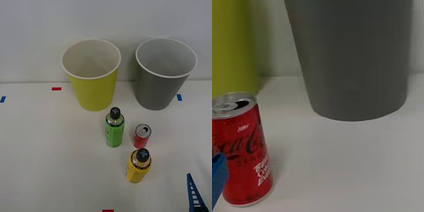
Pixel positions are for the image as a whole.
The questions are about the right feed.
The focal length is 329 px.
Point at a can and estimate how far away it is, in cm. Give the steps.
Pixel: (237, 149)
Edges: (226, 93), (248, 205)
Size in pixels = √((248 - 226)² + (205 - 93)²) = 114 px
Real size ≈ 11.3 cm
Depth = focal length · real size / size in pixels = 329 · 11.3 / 114 = 32.6 cm
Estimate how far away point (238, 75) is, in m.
0.524
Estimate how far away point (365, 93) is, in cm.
45.3
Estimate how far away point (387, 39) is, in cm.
43.1
